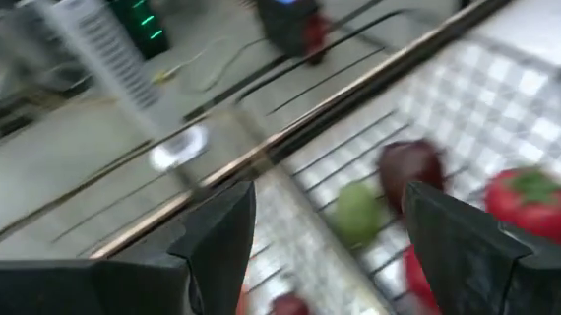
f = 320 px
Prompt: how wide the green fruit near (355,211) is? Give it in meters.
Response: Around 0.053 m, I'd say.

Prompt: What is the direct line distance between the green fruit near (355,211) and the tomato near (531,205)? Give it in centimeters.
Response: Close to 13.7 cm.

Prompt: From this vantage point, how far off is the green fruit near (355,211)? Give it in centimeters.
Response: About 28.9 cm.

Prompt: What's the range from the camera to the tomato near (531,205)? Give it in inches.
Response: It's 9.6 in away.

